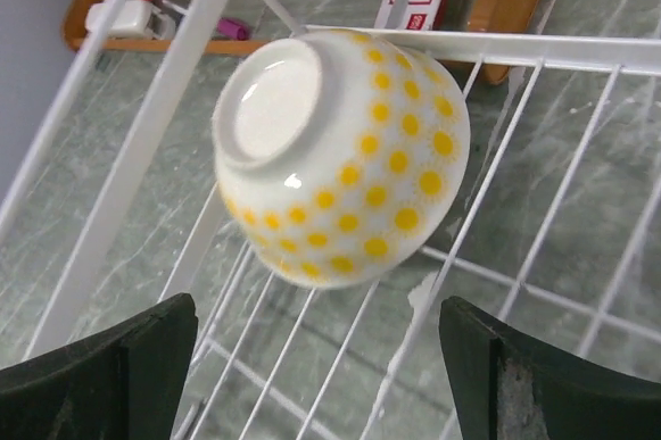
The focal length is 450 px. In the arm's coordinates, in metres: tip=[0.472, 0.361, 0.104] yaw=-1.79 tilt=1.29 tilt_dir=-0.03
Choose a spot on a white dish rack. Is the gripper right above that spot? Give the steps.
White dish rack: pixel (614, 59)
Spot straight below the gripper: (423, 336)
Offset right in the image ≈ 0.098 m
Offset up in the image ≈ 0.080 m
Image right, in the arm's axes = (cos(yaw), sin(yaw)) = (cos(-1.79), sin(-1.79)) = (-0.217, -0.976)
Image up, in the arm's axes = (-sin(yaw), cos(yaw)) = (0.976, -0.217)
Move = offset right × image right + offset up × image up = 0.098 × (-0.217, -0.976) + 0.080 × (0.976, -0.217) = (0.057, -0.113) m
New position = tip + move = (0.472, 0.361) + (0.057, -0.113) = (0.529, 0.248) m
Length of the move = √(0.057² + (-0.113)²) = 0.127 m
Lined up (within 0.02 m)? 0.127 ≥ 0.02, so no
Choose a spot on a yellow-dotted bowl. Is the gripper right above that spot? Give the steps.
Yellow-dotted bowl: pixel (341, 127)
Spot straight below the gripper: (423, 336)
Offset right in the image ≈ 0.013 m (measured in the arm's xy plane; from this camera angle, the point appears left of the landing spot)
Offset up in the image ≈ 0.057 m
Image right, in the arm's axes = (cos(yaw), sin(yaw)) = (cos(-1.79), sin(-1.79)) = (-0.217, -0.976)
Image up, in the arm's axes = (-sin(yaw), cos(yaw)) = (0.976, -0.217)
Move = offset right × image right + offset up × image up = 0.013 × (-0.217, -0.976) + 0.057 × (0.976, -0.217) = (0.053, -0.025) m
New position = tip + move = (0.472, 0.361) + (0.053, -0.025) = (0.525, 0.336) m
Length of the move = √(0.053² + (-0.025)²) = 0.059 m
Lined up (within 0.02 m)? 0.059 ≥ 0.02, so no
